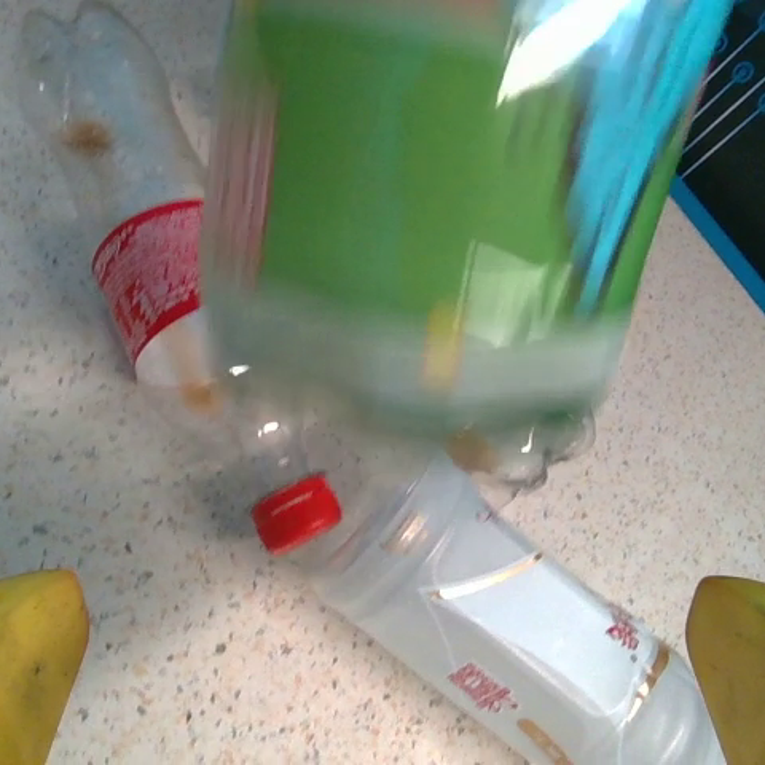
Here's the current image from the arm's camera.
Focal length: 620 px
[request] If a robot asked for the item further left, in the camera's view, chose wrongly, which did it take, the red cap located at [300, 510] or the bottle located at [552, 665]? Answer in JSON.
[reply] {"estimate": "the bottle"}
[request] Moving from the red cap located at [300, 510] to the bottle located at [552, 665], does the horizontal pixel coordinate increase? Answer in JSON.
[reply] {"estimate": "yes"}
